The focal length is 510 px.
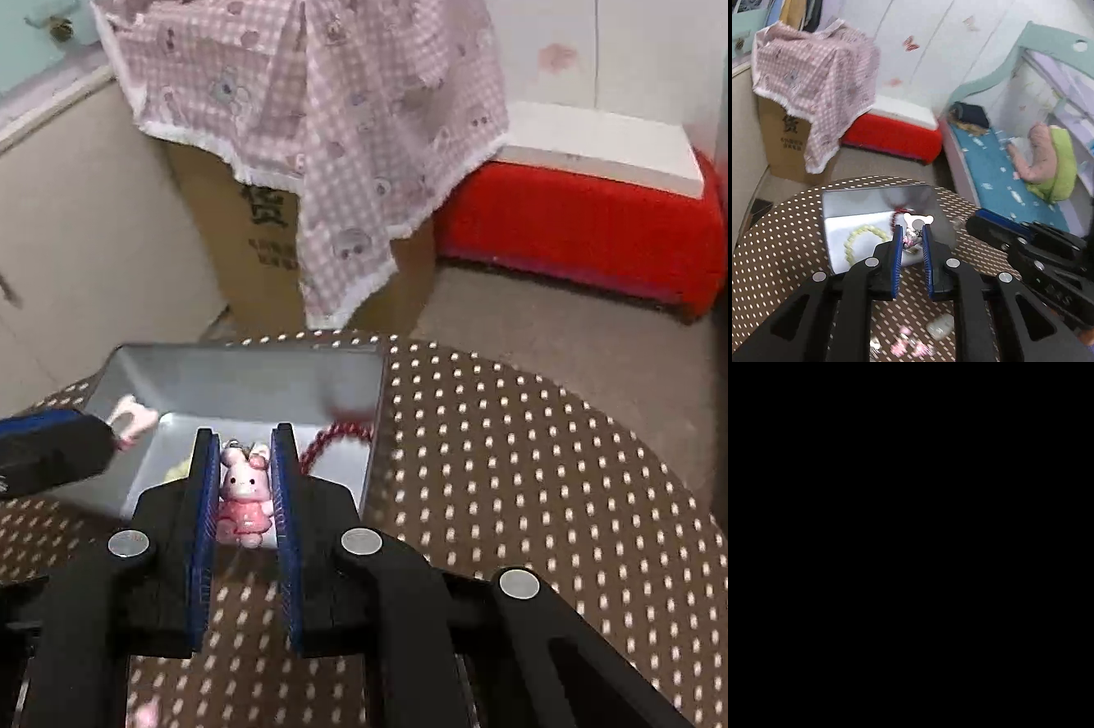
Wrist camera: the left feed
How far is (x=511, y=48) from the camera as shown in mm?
1131

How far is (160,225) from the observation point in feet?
3.295

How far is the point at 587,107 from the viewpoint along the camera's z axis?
1172 mm

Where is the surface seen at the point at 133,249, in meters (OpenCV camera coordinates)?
(-0.472, -0.237, 0.957)

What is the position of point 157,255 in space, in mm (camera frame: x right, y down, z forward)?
(-447, -237, 1026)

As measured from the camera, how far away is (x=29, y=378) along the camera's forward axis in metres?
0.797

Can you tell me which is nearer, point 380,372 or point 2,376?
point 380,372

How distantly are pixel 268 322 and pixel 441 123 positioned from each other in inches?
25.10

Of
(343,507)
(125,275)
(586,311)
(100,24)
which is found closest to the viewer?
(343,507)

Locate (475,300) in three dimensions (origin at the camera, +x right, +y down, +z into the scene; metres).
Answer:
(0.301, -0.163, 1.327)

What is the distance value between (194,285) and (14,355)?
0.505 m

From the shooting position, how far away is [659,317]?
3.932ft

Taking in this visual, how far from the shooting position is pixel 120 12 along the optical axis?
0.706 meters

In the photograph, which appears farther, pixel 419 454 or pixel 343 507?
pixel 419 454

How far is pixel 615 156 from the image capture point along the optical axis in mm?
998

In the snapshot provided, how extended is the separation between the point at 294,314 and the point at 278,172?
0.463 m

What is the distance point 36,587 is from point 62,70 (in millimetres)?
1058

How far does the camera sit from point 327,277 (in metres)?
0.783

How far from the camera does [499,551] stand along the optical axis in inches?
8.74

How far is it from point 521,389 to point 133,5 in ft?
3.122

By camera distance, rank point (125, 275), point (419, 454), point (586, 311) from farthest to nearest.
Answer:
1. point (586, 311)
2. point (125, 275)
3. point (419, 454)

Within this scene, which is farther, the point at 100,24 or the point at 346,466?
the point at 100,24
